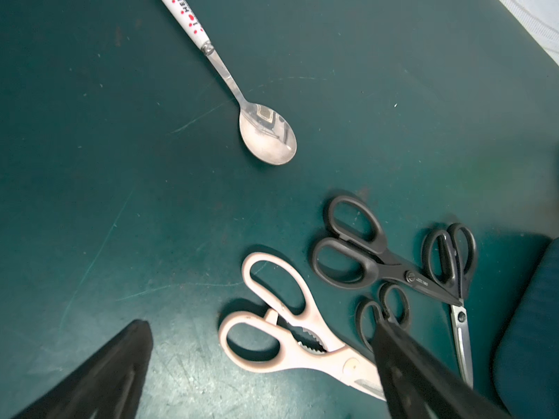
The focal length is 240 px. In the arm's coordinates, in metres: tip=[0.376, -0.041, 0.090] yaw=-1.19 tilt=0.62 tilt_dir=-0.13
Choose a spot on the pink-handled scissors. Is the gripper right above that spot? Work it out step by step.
Pink-handled scissors: pixel (293, 353)
Going straight down, the gripper lands at: (227, 284)
Error right in the picture: about 0.049 m
Error up in the picture: about -0.050 m
Picture right, in the arm's axes = (cos(yaw), sin(yaw)) = (cos(-1.19), sin(-1.19)) = (0.372, -0.928)
Picture up, in the arm's axes = (-sin(yaw), cos(yaw)) = (0.928, 0.372)
Move = error right * picture right + error up * picture up = 0.049 * (0.372, -0.928) + (-0.050) * (0.928, 0.372) = (-0.028, -0.064) m
New position = tip + move = (0.376, -0.041) + (-0.028, -0.064) = (0.348, -0.105) m
Length of the move = sqrt((-0.028)^2 + (-0.064)^2) = 0.070 m
Lined up (within 0.02 m)? 0.070 >= 0.02, so no
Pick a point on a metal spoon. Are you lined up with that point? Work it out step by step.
Metal spoon: pixel (267, 134)
Going straight down, the gripper lands at: (227, 284)
Error right in the picture: about 0.025 m
Error up in the picture: about 0.101 m
Picture right, in the arm's axes = (cos(yaw), sin(yaw)) = (cos(-1.19), sin(-1.19)) = (0.372, -0.928)
Picture up, in the arm's axes = (-sin(yaw), cos(yaw)) = (0.928, 0.372)
Move = error right * picture right + error up * picture up = 0.025 * (0.372, -0.928) + 0.101 * (0.928, 0.372) = (0.103, 0.014) m
New position = tip + move = (0.376, -0.041) + (0.103, 0.014) = (0.479, -0.027) m
Length of the move = sqrt(0.103^2 + 0.014^2) = 0.104 m
Lined up (within 0.02 m)? 0.104 >= 0.02, so no
